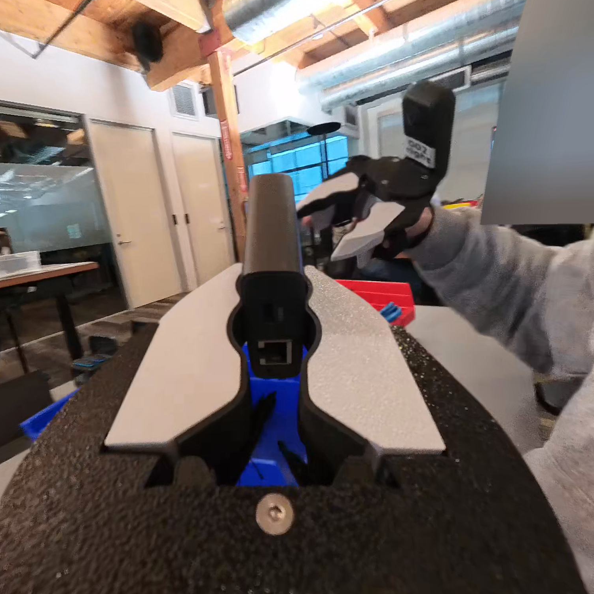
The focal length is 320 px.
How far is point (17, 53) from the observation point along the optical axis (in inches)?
115.64

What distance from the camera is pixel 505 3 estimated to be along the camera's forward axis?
3.601 metres

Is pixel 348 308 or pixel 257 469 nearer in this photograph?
pixel 348 308

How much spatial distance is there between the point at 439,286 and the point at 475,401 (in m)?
0.374

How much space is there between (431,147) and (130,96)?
498.9 cm

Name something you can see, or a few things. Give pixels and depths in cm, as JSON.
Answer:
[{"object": "black ethernet switch", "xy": [270, 225], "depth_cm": 9.6}, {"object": "red bin", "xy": [376, 289], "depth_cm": 73.7}, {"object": "grey sleeve", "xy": [508, 303], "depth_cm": 39.6}]

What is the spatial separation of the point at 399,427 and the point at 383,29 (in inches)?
232.44

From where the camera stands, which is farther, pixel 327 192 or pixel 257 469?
pixel 327 192

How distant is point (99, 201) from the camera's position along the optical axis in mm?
3756

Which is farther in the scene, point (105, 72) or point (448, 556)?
point (105, 72)

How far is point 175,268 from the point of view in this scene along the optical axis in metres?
4.791

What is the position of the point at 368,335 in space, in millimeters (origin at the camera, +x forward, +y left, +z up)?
(93, -20, -11)

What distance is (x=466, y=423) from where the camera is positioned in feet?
0.234

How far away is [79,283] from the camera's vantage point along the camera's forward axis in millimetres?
3658

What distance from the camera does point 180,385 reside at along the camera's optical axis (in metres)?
0.073

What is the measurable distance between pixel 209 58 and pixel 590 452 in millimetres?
4591

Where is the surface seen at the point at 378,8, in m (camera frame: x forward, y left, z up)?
(4.158, -1.038, 3.714)

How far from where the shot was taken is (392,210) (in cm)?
32.5
